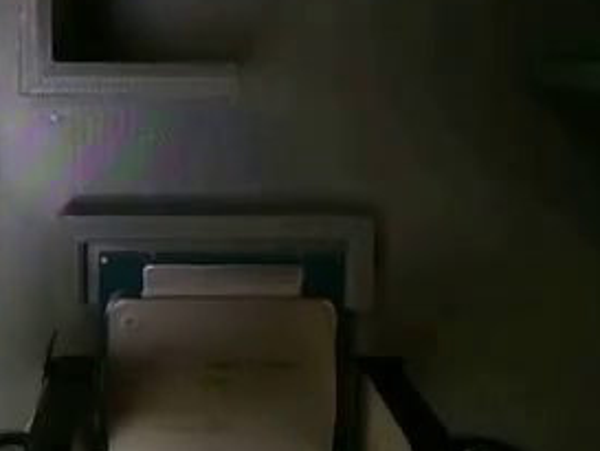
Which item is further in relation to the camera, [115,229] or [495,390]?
[495,390]

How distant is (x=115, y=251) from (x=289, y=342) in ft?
0.12

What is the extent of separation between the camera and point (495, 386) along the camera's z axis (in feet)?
0.62

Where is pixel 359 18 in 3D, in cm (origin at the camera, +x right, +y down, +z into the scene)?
(1.1, -4.0, 16.7)

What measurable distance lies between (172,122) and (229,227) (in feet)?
0.08

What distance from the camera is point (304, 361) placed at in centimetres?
16.7

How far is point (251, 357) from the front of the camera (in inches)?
6.46

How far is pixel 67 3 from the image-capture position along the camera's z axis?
13.8 cm

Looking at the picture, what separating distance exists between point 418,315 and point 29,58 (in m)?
0.10

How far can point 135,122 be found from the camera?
163mm

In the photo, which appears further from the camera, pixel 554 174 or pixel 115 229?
pixel 554 174

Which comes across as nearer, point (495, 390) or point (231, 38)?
point (231, 38)

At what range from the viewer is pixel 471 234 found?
0.18 metres

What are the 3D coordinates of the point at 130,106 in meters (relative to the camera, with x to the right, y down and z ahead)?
(-0.032, -0.022, 0.162)

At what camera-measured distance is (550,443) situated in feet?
0.63

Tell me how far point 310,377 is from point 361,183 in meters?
0.04

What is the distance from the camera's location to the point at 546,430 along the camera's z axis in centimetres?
19.2

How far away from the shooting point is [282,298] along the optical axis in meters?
0.16

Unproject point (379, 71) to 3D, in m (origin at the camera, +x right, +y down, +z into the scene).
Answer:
(0.015, -0.030, 0.170)

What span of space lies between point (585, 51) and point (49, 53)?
0.348 ft

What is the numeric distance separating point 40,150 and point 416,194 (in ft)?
0.24
